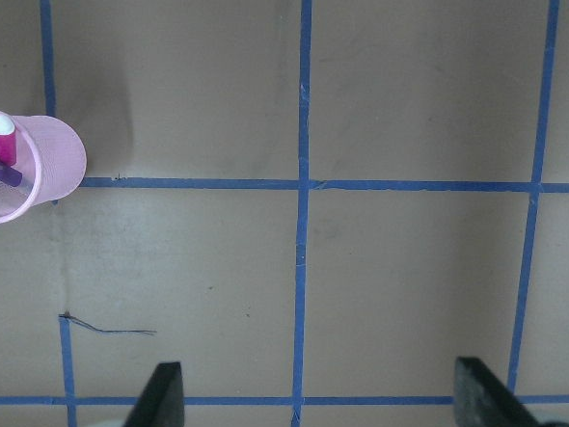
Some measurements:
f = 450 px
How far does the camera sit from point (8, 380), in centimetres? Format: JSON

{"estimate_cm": 48.1}

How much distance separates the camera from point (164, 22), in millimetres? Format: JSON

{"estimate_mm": 414}

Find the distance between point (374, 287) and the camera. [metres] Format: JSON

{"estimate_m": 0.474}

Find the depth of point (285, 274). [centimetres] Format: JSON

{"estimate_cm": 46.8}

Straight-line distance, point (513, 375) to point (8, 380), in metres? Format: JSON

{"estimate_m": 0.554}

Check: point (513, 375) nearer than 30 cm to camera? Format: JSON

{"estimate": false}

